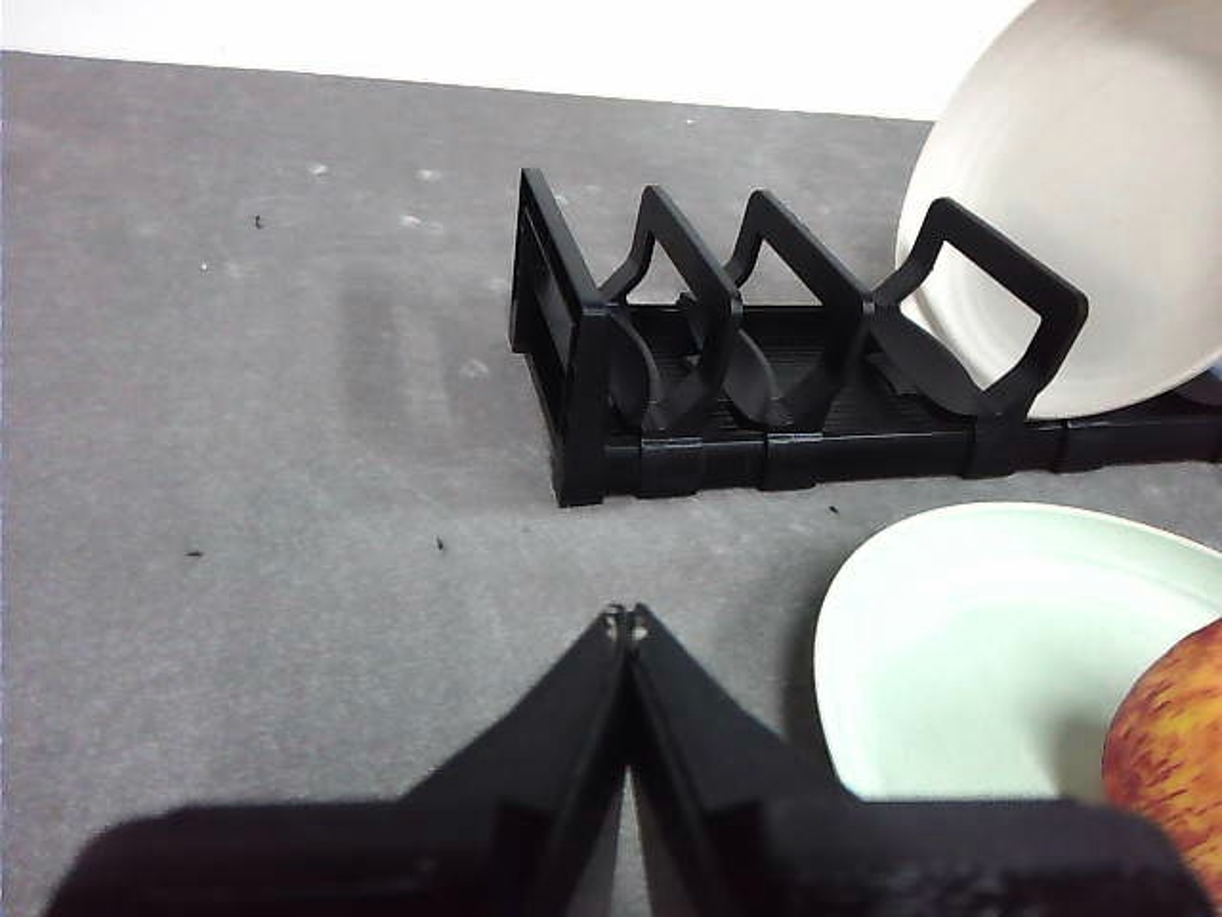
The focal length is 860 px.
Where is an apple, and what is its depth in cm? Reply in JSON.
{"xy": [1165, 736], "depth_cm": 20.4}
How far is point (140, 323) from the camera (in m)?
0.357
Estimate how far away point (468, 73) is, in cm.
69.1
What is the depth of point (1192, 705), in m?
0.200
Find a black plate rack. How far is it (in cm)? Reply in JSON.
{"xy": [694, 392], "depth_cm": 31.3}
